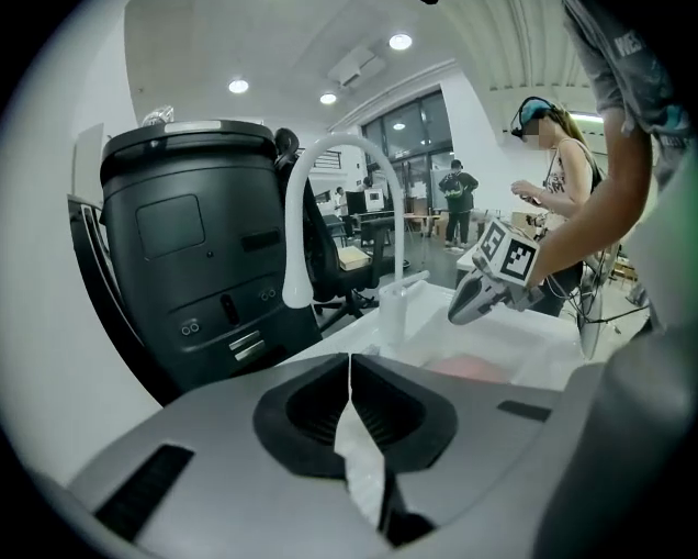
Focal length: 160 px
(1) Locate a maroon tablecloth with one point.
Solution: Not in frame.
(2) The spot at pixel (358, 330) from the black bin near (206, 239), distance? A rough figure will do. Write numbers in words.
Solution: Forty-two centimetres.
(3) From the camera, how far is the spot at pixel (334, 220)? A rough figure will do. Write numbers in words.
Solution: Three hundred seven centimetres.
